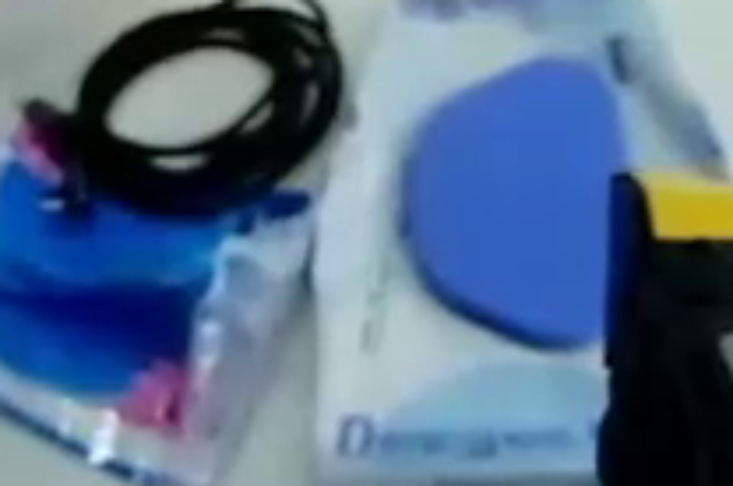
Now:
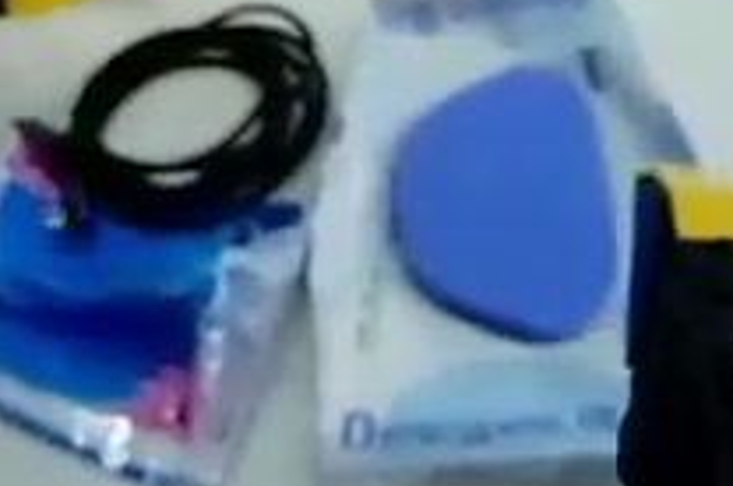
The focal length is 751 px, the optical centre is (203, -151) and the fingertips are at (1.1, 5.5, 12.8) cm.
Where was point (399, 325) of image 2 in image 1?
[406, 325]
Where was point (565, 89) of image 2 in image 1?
[590, 81]
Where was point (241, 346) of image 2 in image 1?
[238, 341]
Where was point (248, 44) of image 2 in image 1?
[260, 25]
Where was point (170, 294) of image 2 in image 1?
[168, 283]
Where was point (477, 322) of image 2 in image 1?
[487, 324]
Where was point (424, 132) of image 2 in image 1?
[443, 121]
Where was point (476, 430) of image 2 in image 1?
[483, 440]
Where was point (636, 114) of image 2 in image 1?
[662, 109]
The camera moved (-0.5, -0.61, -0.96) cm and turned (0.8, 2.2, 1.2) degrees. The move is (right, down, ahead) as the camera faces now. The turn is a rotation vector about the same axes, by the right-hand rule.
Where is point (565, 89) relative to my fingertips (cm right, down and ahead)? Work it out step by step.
In image 1: (590, 81)
Lens distortion: too large to triangulate
Estimated depth ≈ 24.0 cm
Right of the camera ≈ 13.1 cm
Down from the camera ≈ 8.8 cm
From the fingertips = (right, down, depth) - fingertips = (13.1, 8.8, 24.0) - (1.1, 5.5, 12.8) = (12.0, 3.3, 11.2) cm
Would closing now pinch that exact spot? no
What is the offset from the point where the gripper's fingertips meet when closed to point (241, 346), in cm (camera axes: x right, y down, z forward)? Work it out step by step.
In image 1: (238, 341)
Lens distortion: significant, but it mostly cancels in the depth
Corrected for the turn = (238, 341) rotated by (-0.8, -2.2, -1.2) degrees = (220, 355)
Parallax in x = 220 - 241 = -21 px
Pixels from centre = 220 - 203 = 17 px
Depth = (focal length × move right - pixels from centre × move ahead) / parallax = (751 × (-0.5) - 17 × (-0.96)) / (-21) = (-375.5 - (-16.32)) / (-21) = -359.18 / (-21) = 17.1 cm
Right of the camera ≈ 1.0 cm
Down from the camera ≈ 13.5 cm
From the fingertips = (right, down, depth) - fingertips = (1.0, 13.5, 17.1) - (1.1, 5.5, 12.8) = (-0.1, 8.0, 4.3) cm
Would closing now pinch that exact spot? no
